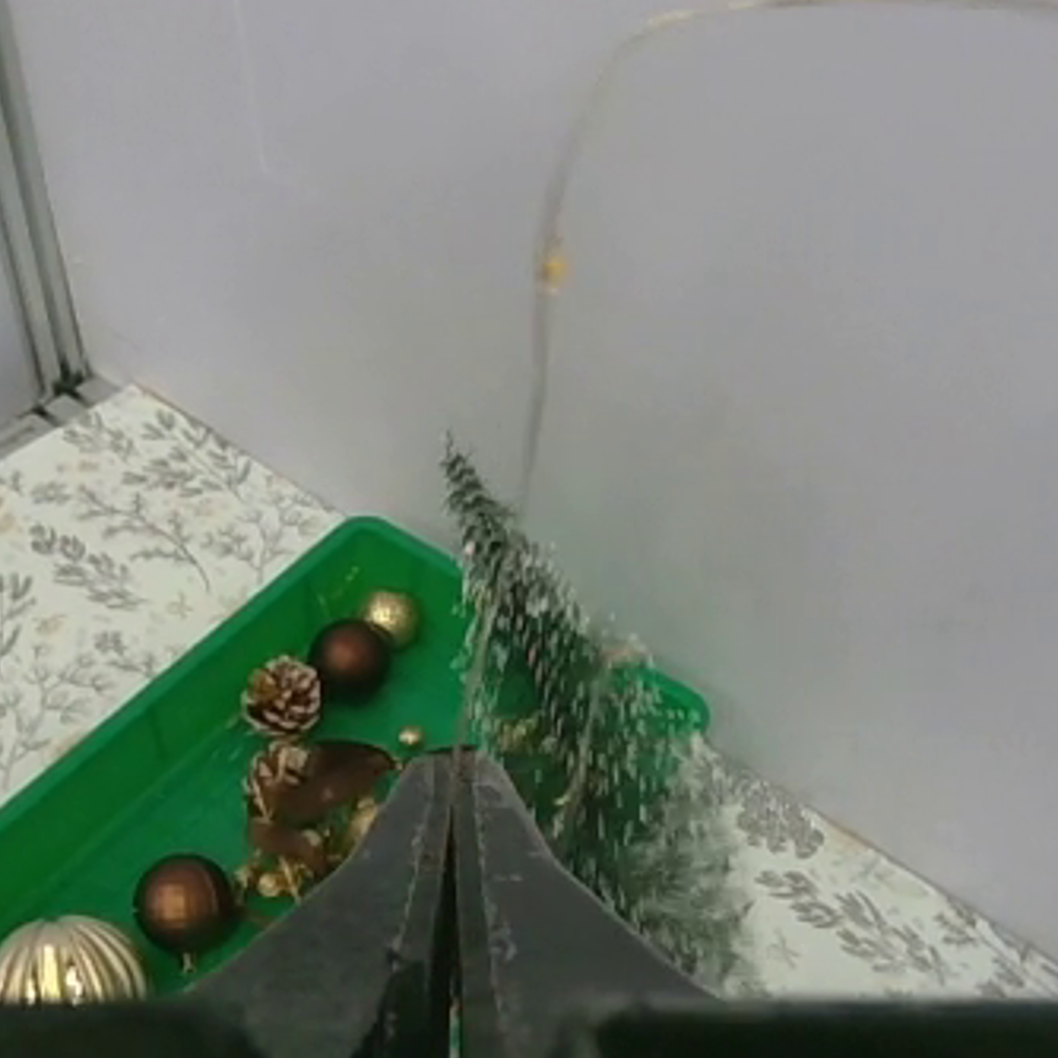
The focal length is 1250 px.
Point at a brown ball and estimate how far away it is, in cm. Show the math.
Pixel: (356, 657)
Opposite edges: (321, 631), (379, 690)
Apparent span = sqrt((379 - 321)**2 + (690 - 631)**2) = 83 px
True span ~ 4.7 cm
Distance = focal length * true span / apparent span = 1250 * 4.7 / 83 = 70.8 cm
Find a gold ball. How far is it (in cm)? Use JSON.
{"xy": [74, 958], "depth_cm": 53.8}
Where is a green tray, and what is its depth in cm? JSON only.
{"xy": [150, 790], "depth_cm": 66.9}
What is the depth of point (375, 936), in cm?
9.0
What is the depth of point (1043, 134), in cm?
41.3
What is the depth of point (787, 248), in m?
0.500
